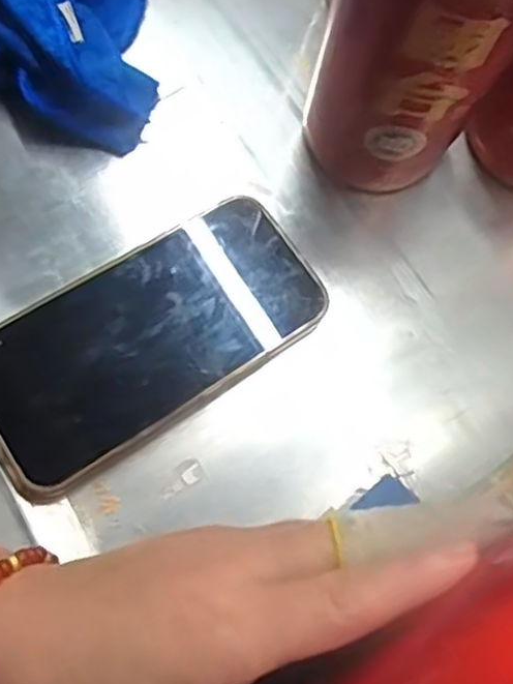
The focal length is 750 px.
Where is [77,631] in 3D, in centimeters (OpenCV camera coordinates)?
(-5.7, 9.0, 24.4)

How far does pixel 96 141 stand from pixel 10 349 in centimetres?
11.8

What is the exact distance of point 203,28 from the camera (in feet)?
1.34

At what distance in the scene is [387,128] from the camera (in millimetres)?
330

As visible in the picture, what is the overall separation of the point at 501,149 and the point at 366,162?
0.262 ft

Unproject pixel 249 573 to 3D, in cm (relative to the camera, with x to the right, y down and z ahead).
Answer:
(-0.2, 7.4, 24.8)

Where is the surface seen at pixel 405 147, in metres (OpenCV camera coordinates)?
(0.069, -0.091, 0.340)

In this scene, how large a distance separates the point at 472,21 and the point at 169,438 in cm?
21.2

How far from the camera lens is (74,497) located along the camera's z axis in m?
0.33

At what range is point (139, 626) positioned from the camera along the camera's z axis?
0.780 ft

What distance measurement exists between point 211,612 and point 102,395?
0.12 metres

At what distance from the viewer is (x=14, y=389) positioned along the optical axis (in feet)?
1.06

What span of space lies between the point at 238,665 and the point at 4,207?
24.1 cm

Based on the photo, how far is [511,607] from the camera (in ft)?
0.77

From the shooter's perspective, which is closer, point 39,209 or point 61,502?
point 61,502

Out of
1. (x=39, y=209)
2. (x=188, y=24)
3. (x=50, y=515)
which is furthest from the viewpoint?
(x=188, y=24)

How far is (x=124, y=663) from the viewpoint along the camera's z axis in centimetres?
23.3

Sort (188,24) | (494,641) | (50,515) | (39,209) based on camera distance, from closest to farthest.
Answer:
1. (494,641)
2. (50,515)
3. (39,209)
4. (188,24)

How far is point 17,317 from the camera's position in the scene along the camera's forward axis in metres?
0.33

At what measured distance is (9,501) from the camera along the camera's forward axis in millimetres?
315

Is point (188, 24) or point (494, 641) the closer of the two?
point (494, 641)

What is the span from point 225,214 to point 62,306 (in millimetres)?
90

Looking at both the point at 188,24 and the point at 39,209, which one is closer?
the point at 39,209
